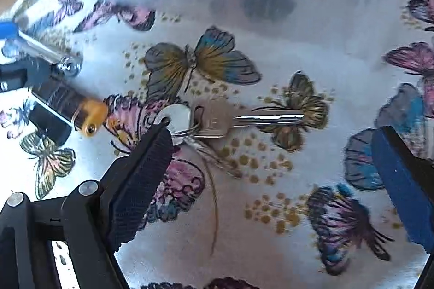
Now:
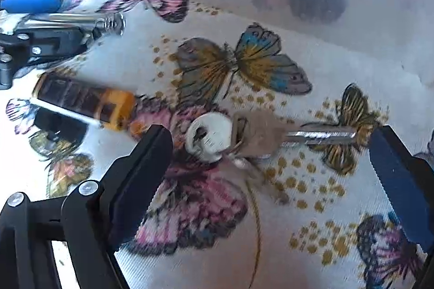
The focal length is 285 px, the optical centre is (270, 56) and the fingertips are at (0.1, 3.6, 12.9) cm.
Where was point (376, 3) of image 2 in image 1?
[324, 0]
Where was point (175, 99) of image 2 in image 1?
[144, 96]
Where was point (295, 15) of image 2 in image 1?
[247, 16]
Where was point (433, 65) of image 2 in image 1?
[377, 49]
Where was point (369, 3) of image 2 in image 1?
[317, 0]
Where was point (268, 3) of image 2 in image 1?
[224, 8]
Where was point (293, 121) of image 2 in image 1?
[245, 106]
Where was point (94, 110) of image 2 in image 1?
[72, 114]
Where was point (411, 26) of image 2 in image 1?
[357, 17]
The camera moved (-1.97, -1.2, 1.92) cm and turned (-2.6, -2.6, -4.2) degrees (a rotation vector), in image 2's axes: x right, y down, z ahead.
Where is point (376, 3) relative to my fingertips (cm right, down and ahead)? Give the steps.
In image 1: (324, 0)
Lens distortion: too large to triangulate
Depth ≈ 12.9 cm
Right of the camera ≈ 5.1 cm
Down from the camera ≈ -2.6 cm
From the fingertips = (right, down, depth) - fingertips = (5.1, -2.6, 12.9) - (0.1, 3.6, 12.9) = (5.0, -6.2, 0.0) cm
Would closing now pinch that exact spot? no
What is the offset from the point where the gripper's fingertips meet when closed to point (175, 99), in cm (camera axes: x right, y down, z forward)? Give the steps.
In image 1: (144, 96)
Lens distortion: noticeable, but triangulation still works here
Without the rotation = (144, 96) rotated by (2.6, 2.6, 4.2) degrees = (158, 74)
Shift in y = 74 - 99 = -25 px
Pixels from centre = 74 - 56 = 18 px
Depth = (focal length · move down - pixels from centre · move ahead) / shift = (285 · (-1.2) - 18 · 1.92) / (-25) = (-342 - 34.56) / (-25) = -376.56 / (-25) = 15.1 cm
Right of the camera ≈ -5.3 cm
Down from the camera ≈ 2.4 cm
From the fingertips = (right, down, depth) - fingertips = (-5.3, 2.4, 15.1) - (0.1, 3.6, 12.9) = (-5.4, -1.2, 2.2) cm
Would closing now pinch that exact spot? no
